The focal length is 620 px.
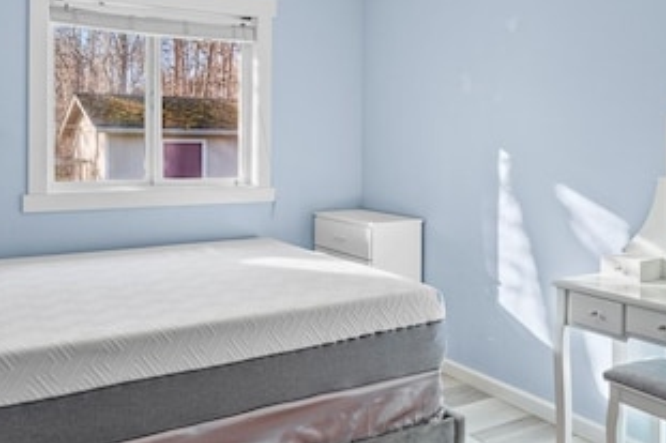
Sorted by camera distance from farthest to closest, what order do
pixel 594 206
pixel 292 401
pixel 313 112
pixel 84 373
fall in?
pixel 313 112, pixel 594 206, pixel 292 401, pixel 84 373

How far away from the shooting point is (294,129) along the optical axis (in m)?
4.05

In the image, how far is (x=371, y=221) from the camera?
379 centimetres

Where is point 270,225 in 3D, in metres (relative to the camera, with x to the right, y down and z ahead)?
(-0.42, 0.01, 4.04)

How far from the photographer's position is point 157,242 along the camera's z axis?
11.9 feet

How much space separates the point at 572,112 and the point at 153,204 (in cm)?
230

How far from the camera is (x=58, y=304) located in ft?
7.41

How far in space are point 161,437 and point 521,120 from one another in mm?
2273

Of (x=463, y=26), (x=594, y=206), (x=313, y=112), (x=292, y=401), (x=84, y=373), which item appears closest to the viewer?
(x=84, y=373)

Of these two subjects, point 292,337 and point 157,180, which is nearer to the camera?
point 292,337

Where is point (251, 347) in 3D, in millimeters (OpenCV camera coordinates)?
(-289, 424, 2163)

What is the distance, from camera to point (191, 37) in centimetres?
363

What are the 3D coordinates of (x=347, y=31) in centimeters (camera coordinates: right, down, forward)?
(9, -133, 421)

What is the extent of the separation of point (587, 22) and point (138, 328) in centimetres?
234

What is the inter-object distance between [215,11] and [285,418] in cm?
249

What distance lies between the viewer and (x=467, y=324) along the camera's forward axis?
3661 millimetres

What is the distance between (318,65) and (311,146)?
55cm

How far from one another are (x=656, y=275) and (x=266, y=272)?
1598 millimetres

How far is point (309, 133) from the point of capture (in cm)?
412

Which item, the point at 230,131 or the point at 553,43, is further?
the point at 230,131

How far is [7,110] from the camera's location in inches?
122

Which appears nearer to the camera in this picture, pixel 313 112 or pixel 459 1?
pixel 459 1

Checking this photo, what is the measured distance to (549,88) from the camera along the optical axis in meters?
3.05
